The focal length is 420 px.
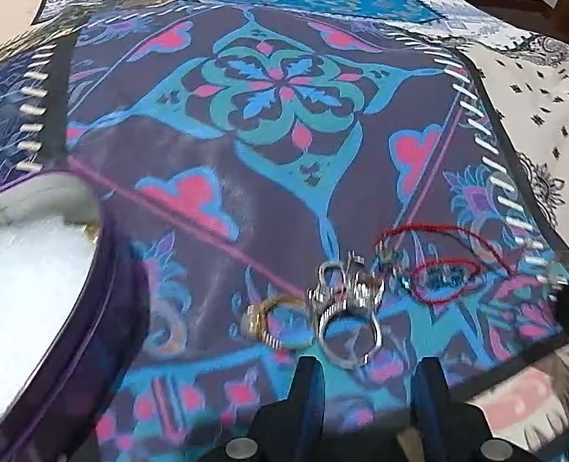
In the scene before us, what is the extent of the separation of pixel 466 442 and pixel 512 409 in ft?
0.192

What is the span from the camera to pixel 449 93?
0.183 meters

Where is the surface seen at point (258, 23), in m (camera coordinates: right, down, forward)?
(-0.018, -0.111, 0.205)

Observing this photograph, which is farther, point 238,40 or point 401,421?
point 238,40

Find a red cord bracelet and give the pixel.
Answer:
[437, 269]

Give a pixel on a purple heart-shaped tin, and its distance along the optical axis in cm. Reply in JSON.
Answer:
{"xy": [51, 366], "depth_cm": 8.7}

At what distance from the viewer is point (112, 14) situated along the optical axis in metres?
0.219

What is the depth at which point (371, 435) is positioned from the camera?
0.111 m

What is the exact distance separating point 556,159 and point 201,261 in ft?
0.588

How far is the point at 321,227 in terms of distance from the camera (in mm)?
149

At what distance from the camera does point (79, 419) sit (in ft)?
0.334

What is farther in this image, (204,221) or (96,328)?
(204,221)

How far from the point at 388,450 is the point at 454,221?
0.096 metres

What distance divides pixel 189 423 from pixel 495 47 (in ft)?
1.075

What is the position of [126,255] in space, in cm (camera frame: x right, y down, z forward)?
(-5.2, 0.7, 12.8)

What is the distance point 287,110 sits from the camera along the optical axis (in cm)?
16.1

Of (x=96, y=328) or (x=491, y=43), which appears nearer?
(x=96, y=328)

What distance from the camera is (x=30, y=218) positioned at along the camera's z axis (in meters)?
0.124

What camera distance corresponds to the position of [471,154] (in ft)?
0.571
